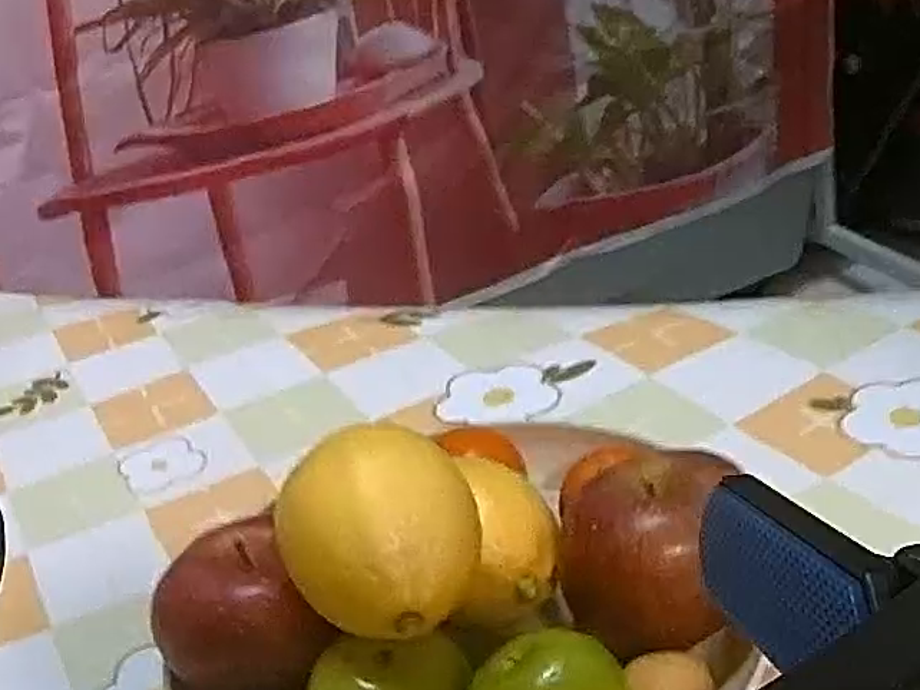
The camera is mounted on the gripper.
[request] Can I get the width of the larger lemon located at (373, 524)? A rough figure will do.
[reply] 57 mm
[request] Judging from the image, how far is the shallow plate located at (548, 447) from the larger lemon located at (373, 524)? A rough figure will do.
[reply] 141 mm
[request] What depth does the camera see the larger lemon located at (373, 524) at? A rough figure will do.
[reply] 270 mm
